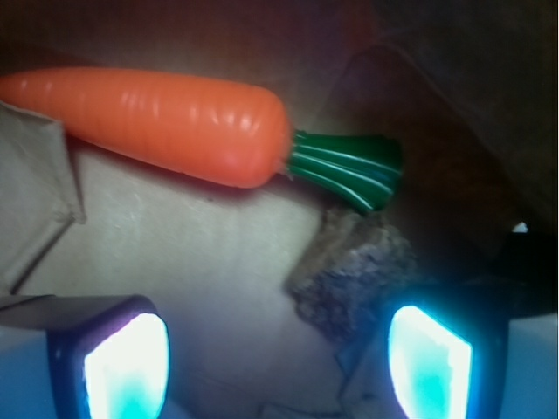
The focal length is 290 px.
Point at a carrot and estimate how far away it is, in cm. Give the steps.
Position in the image: (220, 131)
Endpoints: (190, 175), (209, 79)
Size in the image = √((209 − 190)² + (175 − 79)²) = 98 px
Physical size ≈ 2.6 cm
Distance = focal length × physical size ÷ size in the image = 290 × 2.6 ÷ 98 = 7.7 cm
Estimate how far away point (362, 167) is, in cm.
7.6
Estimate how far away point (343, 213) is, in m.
0.08
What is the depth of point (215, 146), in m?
0.07
